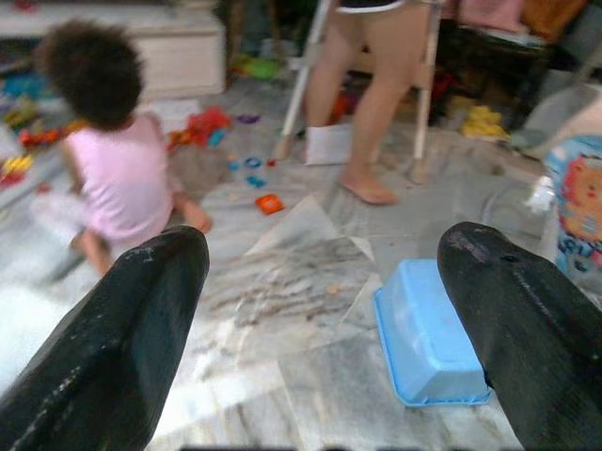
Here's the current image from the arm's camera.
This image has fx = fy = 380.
Question: Point (136, 307) or the light blue tub at (427, 337), farther from camera? Reply in plain English.
Answer: The light blue tub at (427, 337) is the more distant one.

Question: Guess how far point (146, 256) is from the lens. Reply in plain English.
Answer: Estimated at 7.7 cm.

Question: What is the depth value of point (396, 296)? Reply in plain English.
Answer: Roughly 89.6 cm.

Question: How far off is point (262, 227) from whoever took this picture? Reply in plain English.
Answer: Roughly 113.5 cm.

Question: Is point (424, 361) nearer the camera than point (259, 225), or is it the reverse? Reply in plain English.
Answer: That would be point (424, 361).

Question: For this image, determine the depth of point (531, 296). Reply in plain English.
Answer: Estimated at 6.7 cm.

